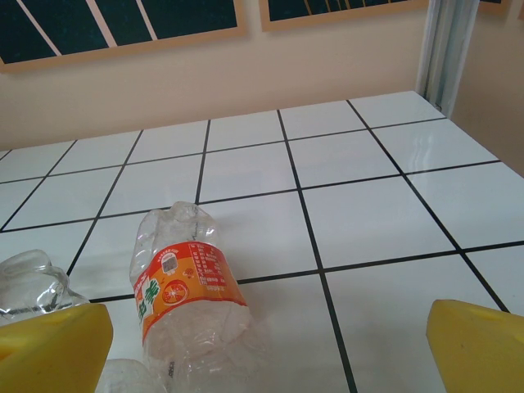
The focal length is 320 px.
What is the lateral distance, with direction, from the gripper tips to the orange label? Left: 38 mm.
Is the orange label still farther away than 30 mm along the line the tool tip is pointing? Yes.
